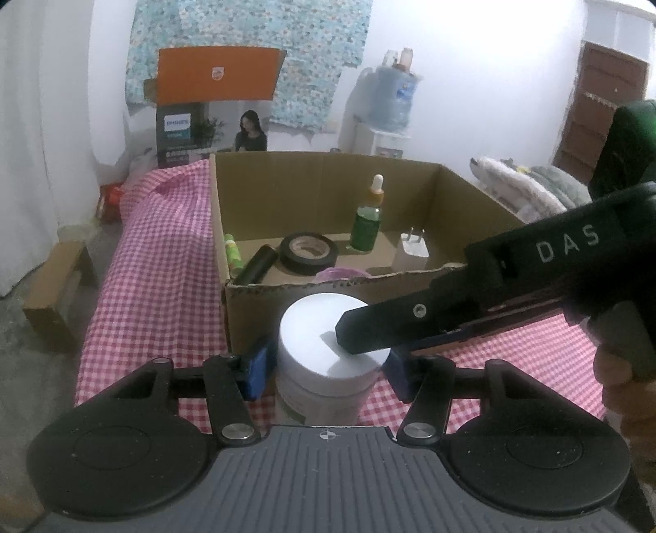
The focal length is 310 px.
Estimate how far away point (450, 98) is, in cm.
174.5
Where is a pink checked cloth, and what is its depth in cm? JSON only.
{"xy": [160, 294], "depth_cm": 25.6}
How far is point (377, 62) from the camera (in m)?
1.50
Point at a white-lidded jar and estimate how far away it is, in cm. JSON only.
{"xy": [324, 386], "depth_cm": 10.5}
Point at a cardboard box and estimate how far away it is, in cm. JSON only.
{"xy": [203, 91], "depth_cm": 83.9}
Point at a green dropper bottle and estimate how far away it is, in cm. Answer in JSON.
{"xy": [367, 217], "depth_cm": 33.6}
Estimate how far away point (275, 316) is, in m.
0.15
